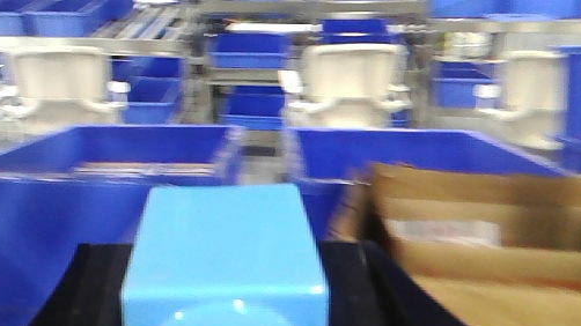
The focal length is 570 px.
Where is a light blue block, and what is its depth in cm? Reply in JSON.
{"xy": [226, 295], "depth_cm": 8.2}
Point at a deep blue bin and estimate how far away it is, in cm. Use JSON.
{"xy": [207, 150], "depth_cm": 107.3}
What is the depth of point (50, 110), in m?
2.283
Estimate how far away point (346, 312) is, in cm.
9.0
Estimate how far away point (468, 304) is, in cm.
29.1
